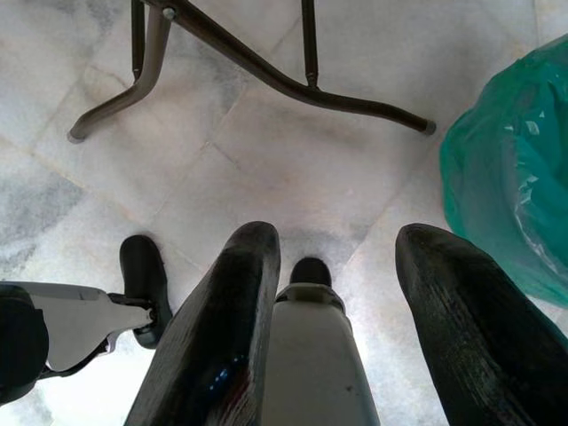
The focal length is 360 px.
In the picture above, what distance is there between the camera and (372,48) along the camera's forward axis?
0.635 m

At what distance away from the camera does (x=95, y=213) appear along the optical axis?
64.9 cm

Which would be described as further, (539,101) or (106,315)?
(106,315)

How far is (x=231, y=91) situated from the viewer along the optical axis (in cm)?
64.3

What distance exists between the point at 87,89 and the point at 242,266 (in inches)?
28.71

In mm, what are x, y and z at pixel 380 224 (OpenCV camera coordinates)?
(167, 27, 620)

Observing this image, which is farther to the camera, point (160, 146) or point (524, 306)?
point (160, 146)

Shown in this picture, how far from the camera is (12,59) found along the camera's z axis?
26.54 inches

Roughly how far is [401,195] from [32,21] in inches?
29.98

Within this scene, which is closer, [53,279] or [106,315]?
[106,315]

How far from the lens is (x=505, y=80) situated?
1.207 feet

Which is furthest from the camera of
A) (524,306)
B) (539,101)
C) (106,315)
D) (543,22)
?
(543,22)

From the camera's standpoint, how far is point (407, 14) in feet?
2.084

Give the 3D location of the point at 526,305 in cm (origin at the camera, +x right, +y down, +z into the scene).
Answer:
(4.2, 1.7, 6.1)

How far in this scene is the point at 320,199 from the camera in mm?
628

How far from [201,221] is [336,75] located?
1.158ft

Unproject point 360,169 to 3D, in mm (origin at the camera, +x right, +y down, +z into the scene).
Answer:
(134, -69, 626)

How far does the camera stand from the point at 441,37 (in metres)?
0.631

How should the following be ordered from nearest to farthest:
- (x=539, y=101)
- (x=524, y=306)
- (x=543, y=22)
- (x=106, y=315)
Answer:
(x=524, y=306) < (x=539, y=101) < (x=106, y=315) < (x=543, y=22)

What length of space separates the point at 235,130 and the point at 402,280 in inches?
22.76

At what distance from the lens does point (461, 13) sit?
63.1cm

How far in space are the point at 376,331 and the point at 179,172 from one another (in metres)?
0.444

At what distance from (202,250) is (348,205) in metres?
0.269
